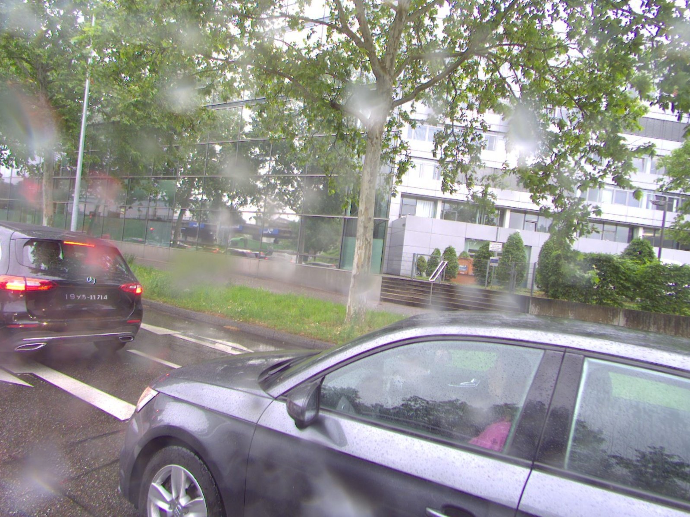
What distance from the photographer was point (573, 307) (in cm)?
1560

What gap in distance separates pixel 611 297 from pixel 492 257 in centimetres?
845

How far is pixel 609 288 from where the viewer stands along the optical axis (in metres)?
15.4

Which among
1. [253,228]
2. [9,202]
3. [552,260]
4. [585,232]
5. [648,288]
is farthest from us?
[9,202]

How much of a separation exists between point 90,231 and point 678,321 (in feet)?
173

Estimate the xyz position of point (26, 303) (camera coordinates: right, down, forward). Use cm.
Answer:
(-334, 45, 437)

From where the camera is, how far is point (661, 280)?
14520 millimetres

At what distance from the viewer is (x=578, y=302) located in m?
15.9

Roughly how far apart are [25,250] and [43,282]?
0.41m

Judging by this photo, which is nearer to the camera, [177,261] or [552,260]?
[552,260]

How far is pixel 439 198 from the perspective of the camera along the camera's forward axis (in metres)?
44.5

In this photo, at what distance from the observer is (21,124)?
16.4 meters

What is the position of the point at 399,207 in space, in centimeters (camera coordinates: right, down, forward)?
(562, -504, 4391)

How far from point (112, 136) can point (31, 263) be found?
1390 centimetres

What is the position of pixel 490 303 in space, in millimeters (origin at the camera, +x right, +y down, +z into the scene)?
(6009, 1799, 17747)

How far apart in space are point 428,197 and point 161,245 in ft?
89.0

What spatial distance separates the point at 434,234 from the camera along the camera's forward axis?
38.0 m

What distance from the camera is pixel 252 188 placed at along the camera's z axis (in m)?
33.0

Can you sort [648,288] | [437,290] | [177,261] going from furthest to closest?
[177,261]
[437,290]
[648,288]

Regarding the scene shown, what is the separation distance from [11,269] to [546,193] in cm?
935

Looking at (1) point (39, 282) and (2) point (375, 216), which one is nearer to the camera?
(1) point (39, 282)

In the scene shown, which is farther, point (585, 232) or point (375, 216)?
point (375, 216)

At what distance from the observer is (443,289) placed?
19052mm
